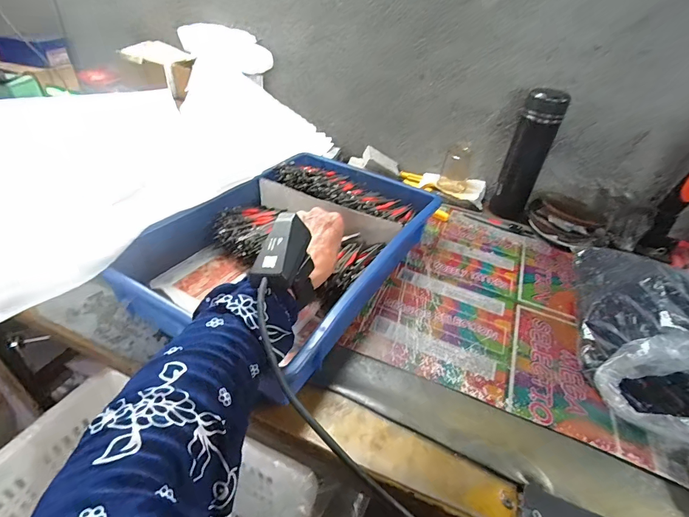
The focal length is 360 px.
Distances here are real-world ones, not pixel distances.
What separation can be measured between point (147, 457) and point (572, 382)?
1.446 feet

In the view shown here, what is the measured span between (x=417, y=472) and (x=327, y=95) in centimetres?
74.4

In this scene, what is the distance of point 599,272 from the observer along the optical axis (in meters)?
0.52

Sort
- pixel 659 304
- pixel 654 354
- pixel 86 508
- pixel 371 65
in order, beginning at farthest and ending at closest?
pixel 371 65, pixel 659 304, pixel 654 354, pixel 86 508

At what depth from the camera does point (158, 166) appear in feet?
1.98

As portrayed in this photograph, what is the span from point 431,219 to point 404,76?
296mm

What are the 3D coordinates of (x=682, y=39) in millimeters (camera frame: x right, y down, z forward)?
(462, -300, 495)

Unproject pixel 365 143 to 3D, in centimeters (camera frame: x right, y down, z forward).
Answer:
(4.9, -26.5, 83.7)

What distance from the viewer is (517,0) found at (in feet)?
1.89

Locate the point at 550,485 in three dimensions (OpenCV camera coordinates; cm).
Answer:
(18.6, 20.5, 32.6)

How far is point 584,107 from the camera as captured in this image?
0.60 meters

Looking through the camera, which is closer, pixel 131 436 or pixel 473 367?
pixel 131 436

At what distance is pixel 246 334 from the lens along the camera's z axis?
267 mm

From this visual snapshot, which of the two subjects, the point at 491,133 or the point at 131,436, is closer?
the point at 131,436

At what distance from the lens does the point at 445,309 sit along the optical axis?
50.1 cm

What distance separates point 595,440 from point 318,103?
0.77m

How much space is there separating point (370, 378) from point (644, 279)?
390 mm

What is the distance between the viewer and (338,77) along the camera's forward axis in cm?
77.9

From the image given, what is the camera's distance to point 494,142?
0.72 metres

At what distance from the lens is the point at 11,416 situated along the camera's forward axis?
95.3cm

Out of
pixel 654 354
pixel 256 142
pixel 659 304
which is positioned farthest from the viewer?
pixel 256 142

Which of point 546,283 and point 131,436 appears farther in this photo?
point 546,283

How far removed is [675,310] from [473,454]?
33.0 centimetres
